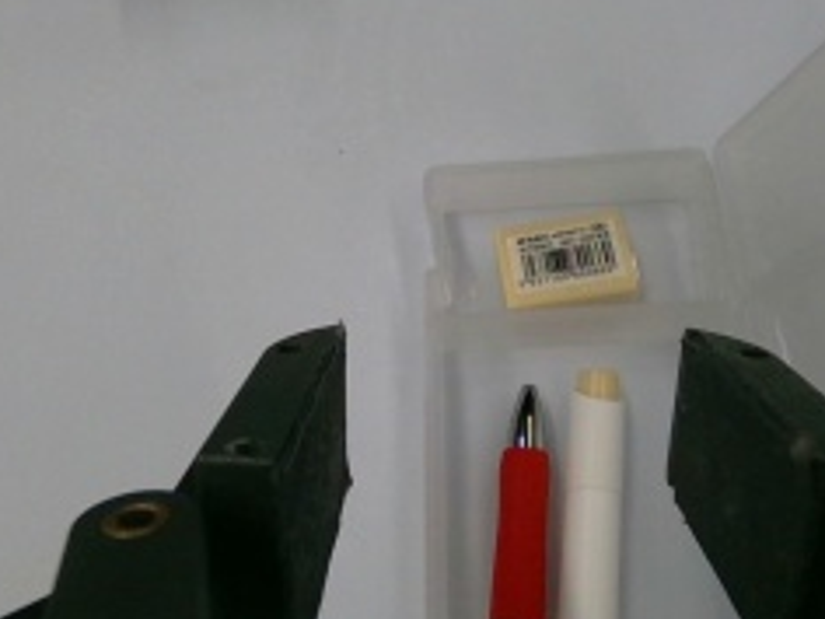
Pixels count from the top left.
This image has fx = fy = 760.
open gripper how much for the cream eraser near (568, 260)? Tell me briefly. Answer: About 3.1 cm across.
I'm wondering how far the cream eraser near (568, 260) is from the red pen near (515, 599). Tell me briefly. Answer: 8.0 cm
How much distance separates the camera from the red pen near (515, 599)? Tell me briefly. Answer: It's 15.9 cm away.
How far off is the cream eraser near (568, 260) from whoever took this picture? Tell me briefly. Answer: Its depth is about 18.6 cm.
